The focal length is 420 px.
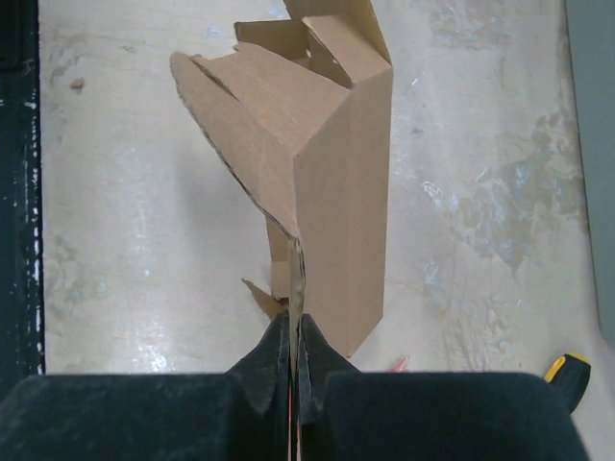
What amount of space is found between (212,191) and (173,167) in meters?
0.046

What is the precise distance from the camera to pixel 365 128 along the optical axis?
210mm

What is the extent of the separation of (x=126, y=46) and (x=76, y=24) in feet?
0.201

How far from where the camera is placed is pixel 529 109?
1.370ft

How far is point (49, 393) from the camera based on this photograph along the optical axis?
3.4 cm

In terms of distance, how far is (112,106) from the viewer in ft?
1.357

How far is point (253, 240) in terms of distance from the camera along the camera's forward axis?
1.274 ft

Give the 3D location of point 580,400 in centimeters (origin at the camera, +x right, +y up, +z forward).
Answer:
(22.4, -13.9, 34.0)

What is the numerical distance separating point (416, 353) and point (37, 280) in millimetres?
351

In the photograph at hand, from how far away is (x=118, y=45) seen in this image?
0.427 m

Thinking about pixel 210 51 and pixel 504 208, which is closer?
pixel 504 208

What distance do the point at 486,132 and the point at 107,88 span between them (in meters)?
0.381

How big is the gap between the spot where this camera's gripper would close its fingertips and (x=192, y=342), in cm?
25.3

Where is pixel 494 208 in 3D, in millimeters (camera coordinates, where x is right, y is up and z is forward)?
(177, 20, 397)

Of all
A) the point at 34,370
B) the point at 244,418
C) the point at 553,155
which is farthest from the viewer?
the point at 553,155

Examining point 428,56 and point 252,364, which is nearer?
point 252,364

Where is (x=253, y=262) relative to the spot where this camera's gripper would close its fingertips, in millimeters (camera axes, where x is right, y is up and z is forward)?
(-46, -2, 237)

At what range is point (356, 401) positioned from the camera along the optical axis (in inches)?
1.31

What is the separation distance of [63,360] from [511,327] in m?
0.403

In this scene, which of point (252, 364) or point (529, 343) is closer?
point (252, 364)

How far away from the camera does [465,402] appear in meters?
0.033

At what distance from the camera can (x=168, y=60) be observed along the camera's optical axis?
42.4cm

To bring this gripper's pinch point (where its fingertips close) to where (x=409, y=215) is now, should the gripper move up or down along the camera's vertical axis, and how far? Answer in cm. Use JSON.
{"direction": "up", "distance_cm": 4.2}

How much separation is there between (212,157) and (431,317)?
0.832 ft

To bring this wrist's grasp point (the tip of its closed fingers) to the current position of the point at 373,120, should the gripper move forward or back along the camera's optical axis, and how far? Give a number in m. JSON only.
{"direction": "forward", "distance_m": 0.068}

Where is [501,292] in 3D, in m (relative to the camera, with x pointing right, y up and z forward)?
(0.177, -0.057, 0.382)

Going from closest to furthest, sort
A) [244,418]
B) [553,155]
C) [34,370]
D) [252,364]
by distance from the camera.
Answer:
[244,418] < [252,364] < [34,370] < [553,155]
